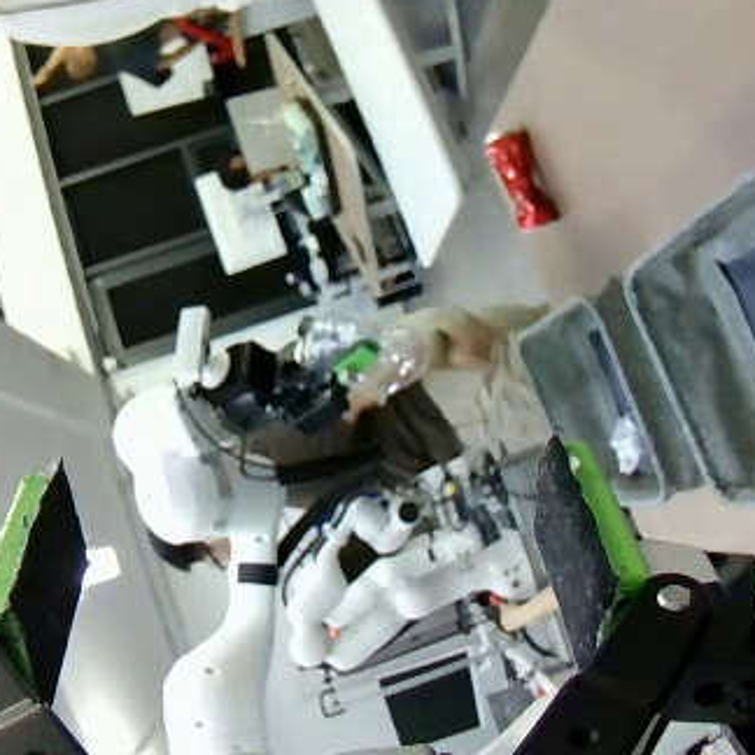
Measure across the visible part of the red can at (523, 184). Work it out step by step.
True span ≈ 12.0 cm
Endpoints: (502, 132), (539, 225)
Span in the image = √((539 − 502)² + (225 − 132)²) = 100 px
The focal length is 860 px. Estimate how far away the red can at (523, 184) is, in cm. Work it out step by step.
Distance from the camera = focal length × true span / span in the image = 860 × 12.0 / 100 = 103.2 cm
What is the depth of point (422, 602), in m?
2.336
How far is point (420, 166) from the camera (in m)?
2.236
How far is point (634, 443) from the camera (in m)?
0.894
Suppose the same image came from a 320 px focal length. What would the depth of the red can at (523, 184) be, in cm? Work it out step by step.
Distance from the camera = focal length × true span / span in the image = 320 × 12.0 / 100 = 38.4 cm
